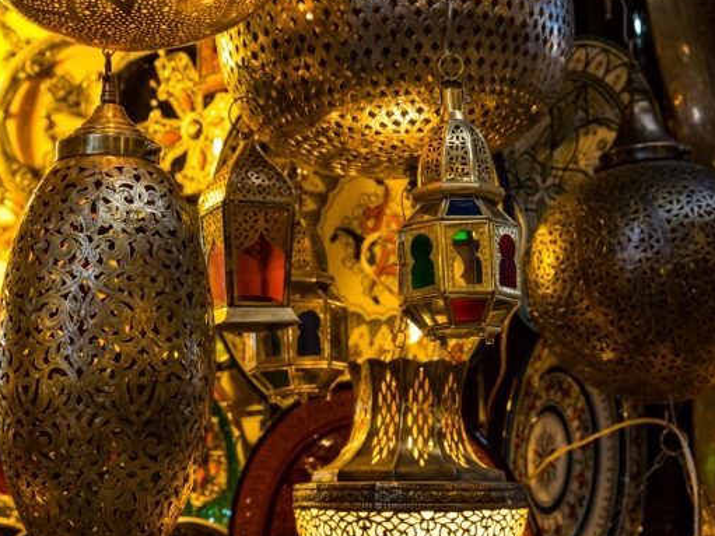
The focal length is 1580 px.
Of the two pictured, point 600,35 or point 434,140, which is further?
point 600,35

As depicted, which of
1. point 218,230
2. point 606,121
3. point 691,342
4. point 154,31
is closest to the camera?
point 154,31

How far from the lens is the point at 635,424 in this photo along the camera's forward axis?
4.66ft

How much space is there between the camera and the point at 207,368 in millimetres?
856

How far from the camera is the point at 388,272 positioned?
4.55 ft

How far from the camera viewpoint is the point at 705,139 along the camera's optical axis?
1.51 meters

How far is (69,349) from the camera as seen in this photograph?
817 millimetres

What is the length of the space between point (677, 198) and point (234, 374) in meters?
0.48

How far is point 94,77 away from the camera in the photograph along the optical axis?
1.65 metres

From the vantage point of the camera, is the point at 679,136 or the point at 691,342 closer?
the point at 691,342

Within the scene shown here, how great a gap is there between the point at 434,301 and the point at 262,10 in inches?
8.0

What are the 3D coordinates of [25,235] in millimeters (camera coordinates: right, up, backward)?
(-179, 17, -855)

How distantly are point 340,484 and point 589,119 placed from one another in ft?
2.04

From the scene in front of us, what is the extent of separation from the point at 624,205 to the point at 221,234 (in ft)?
1.26

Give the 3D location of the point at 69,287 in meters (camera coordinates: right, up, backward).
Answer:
(-0.15, -0.01, -0.82)

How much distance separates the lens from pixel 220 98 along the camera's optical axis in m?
1.47

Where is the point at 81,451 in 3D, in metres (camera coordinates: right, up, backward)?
(-0.14, -0.09, -0.81)

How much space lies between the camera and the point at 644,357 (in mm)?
1182

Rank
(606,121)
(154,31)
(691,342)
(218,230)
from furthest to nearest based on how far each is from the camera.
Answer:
(606,121)
(691,342)
(218,230)
(154,31)

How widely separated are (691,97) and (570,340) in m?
0.42

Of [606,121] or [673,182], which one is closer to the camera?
[673,182]

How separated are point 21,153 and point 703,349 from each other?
0.80m

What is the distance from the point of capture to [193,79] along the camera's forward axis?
1.51 meters
